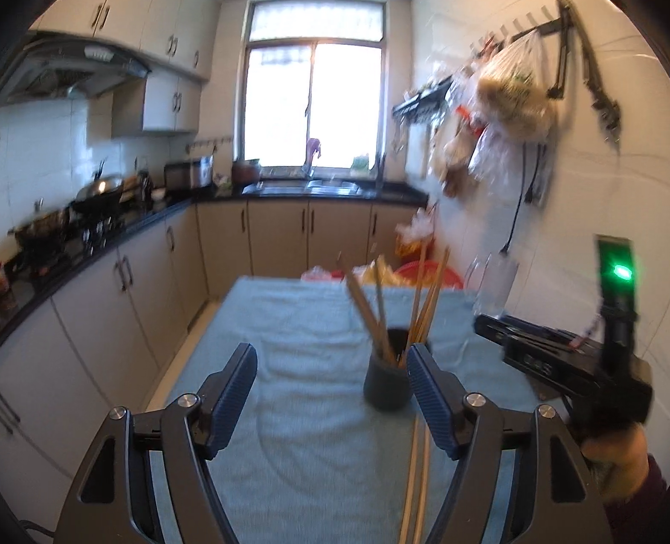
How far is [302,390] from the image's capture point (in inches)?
14.23

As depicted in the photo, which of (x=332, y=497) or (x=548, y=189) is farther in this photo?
(x=548, y=189)

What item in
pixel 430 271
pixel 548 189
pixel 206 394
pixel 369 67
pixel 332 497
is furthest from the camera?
pixel 369 67

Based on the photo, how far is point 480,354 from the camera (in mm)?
445

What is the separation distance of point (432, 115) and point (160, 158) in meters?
2.004

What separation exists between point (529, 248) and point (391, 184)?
4.681 feet

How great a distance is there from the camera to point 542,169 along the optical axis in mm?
526

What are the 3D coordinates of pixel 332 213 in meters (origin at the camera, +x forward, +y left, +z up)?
(1.512, 0.017, 0.343)

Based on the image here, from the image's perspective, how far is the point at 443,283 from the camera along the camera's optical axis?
1.021 meters

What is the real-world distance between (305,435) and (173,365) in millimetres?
1285

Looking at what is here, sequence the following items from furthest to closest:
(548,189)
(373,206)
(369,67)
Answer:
(369,67)
(373,206)
(548,189)

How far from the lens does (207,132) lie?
1720mm

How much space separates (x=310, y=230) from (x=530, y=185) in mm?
1215

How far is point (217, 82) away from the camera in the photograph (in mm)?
1535

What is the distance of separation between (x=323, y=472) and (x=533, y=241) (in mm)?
769

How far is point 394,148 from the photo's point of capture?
5.743 feet

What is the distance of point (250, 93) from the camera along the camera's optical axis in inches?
67.10

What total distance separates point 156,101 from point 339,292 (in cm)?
161.2

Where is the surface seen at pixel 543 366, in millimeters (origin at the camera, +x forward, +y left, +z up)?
(118, -131, -58)

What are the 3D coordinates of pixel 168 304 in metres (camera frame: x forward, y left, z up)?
(1.205, 0.902, -0.172)

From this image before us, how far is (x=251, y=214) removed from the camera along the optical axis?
1.501 metres

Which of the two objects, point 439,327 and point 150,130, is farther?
point 150,130

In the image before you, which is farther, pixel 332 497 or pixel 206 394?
pixel 332 497
